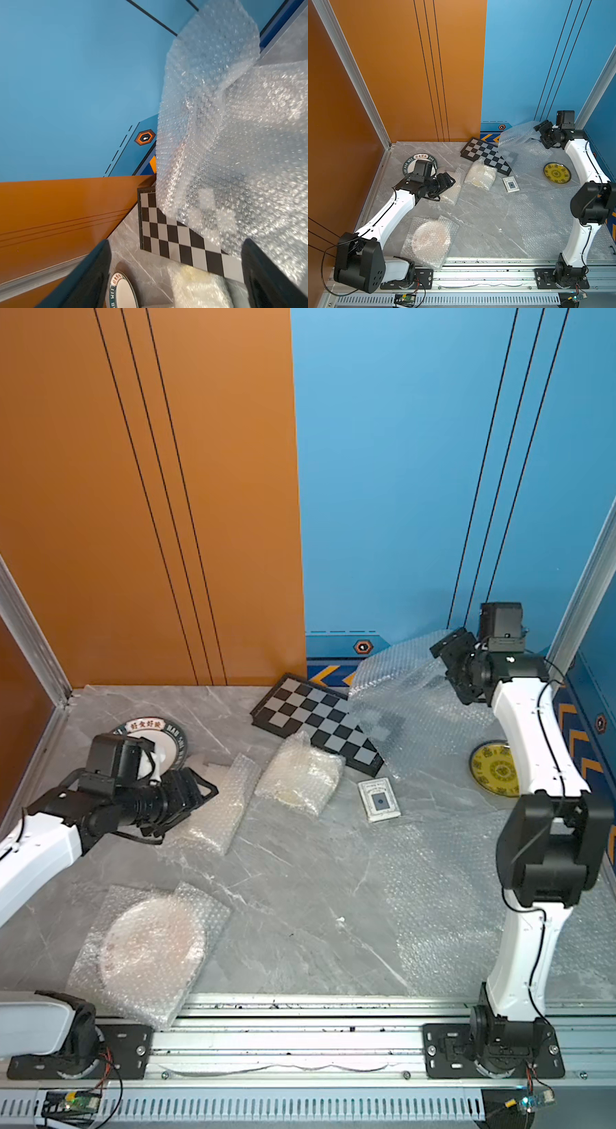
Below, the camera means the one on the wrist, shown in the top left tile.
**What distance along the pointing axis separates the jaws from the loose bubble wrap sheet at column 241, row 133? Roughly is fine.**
about 0.25 metres

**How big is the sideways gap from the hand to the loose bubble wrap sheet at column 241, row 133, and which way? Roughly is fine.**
right: 0.12 metres

